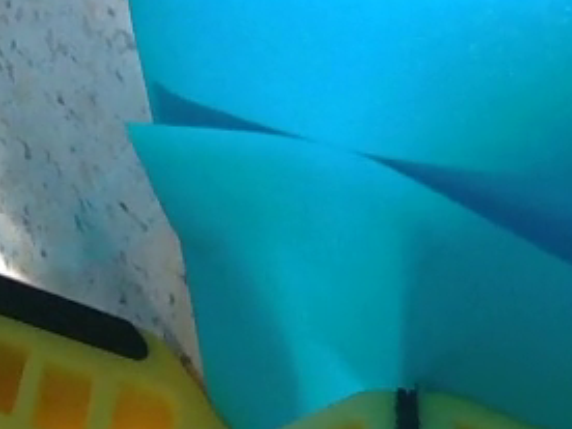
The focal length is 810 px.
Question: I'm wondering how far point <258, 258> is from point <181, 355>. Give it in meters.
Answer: 0.036 meters.

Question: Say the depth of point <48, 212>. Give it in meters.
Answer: 0.154 meters.

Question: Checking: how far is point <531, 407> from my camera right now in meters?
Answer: 0.082 meters.

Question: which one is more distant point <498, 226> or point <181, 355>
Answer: Point <181, 355>.

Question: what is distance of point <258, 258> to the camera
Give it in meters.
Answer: 0.108 meters.

